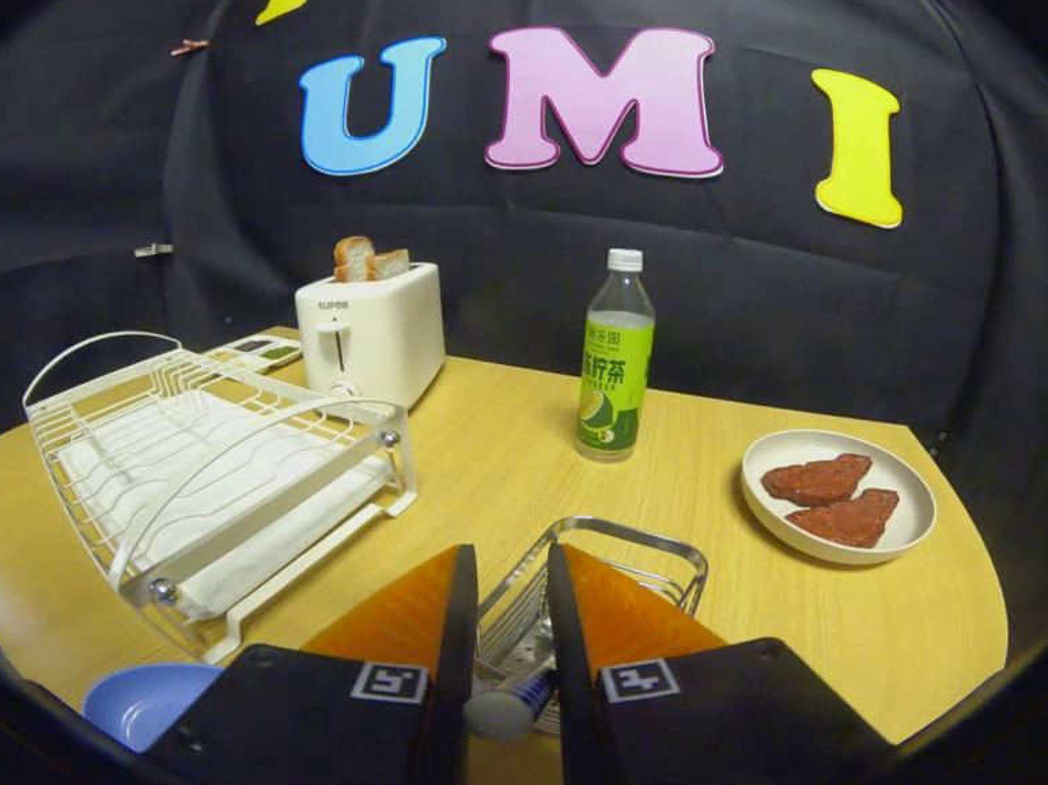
Input: Tell me how wide the green-labelled bottle is. Tell me briefly.
Output: About 5.5 centimetres.
Input: I want to know how far the white toaster at (371, 333) is from the wooden table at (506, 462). Tell me briefly.
Output: The distance is about 18.9 centimetres.
